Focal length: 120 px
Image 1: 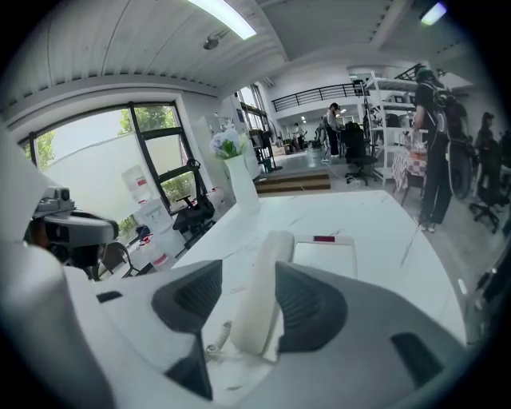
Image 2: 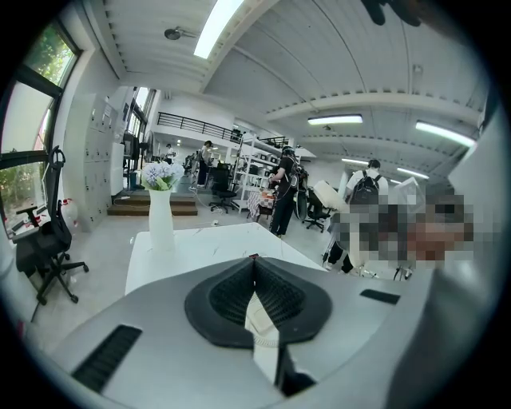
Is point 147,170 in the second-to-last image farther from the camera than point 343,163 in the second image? no
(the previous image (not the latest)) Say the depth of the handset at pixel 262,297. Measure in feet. 0.5
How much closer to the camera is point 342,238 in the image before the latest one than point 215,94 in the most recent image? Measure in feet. 6.8
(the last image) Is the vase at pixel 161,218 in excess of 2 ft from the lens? no
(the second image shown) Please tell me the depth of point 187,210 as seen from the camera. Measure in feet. 7.6
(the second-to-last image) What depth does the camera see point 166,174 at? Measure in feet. 6.5
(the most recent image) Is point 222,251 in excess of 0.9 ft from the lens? yes
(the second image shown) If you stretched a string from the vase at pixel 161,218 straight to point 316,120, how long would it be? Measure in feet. 10.1
